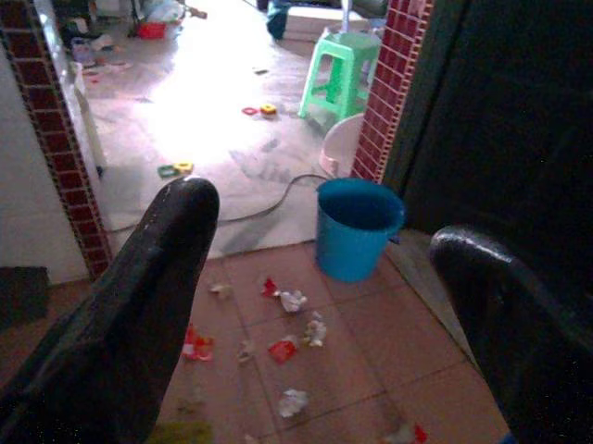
Could you tell me whether the litter seen at (x=293, y=401) would fit into a gap 80 mm wide? (Y/N)
Answer: Y
What's the range from the camera to the litter seen at (x=293, y=401)? In millimeters, please. Roughly is fine. Leave out the unit.
Answer: 880
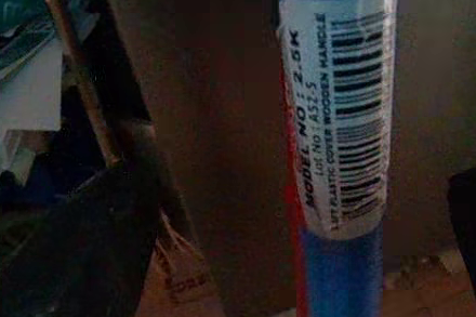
Could you tell me whether the barcode label seen at (x=338, y=41) would fit into a gap 40 mm wide? (Y/N)
Answer: Y
What's the range from the camera to the barcode label seen at (x=338, y=41)? In millimeters, please. Roughly is fine. Leave out the unit.
Answer: 66
